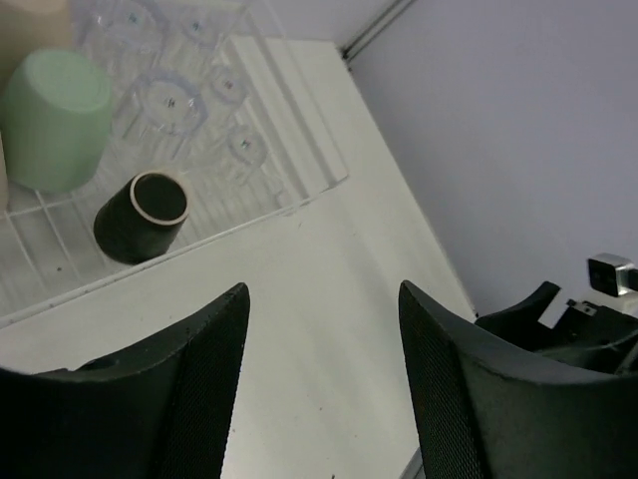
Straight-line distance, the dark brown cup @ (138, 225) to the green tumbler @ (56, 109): 9.5 centimetres.
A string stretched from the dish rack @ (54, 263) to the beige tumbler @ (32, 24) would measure 19.9 centimetres.
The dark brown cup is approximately 6.0 centimetres in width.
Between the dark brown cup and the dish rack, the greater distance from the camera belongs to the dish rack.
